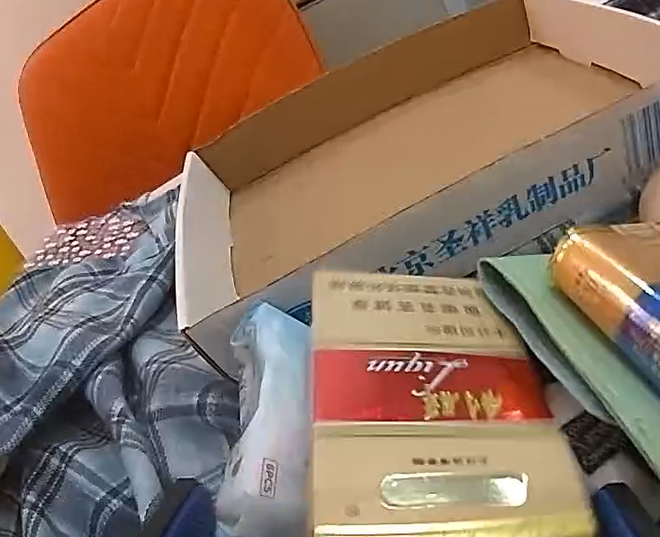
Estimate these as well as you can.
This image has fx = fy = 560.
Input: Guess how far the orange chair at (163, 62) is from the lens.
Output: Looks like 48.9 cm.
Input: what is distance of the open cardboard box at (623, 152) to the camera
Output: Maybe 18.5 cm.
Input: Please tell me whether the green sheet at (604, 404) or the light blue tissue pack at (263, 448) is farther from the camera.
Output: The light blue tissue pack is the more distant one.
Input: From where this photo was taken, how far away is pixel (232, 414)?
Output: Estimated at 18.7 cm.
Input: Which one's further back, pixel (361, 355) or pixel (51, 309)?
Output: It's pixel (51, 309).
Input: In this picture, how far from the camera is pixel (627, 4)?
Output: Estimated at 30.1 cm.
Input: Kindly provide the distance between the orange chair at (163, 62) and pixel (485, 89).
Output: The distance is about 32.2 cm.
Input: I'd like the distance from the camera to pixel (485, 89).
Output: The camera is 30.9 cm from pixel (485, 89).
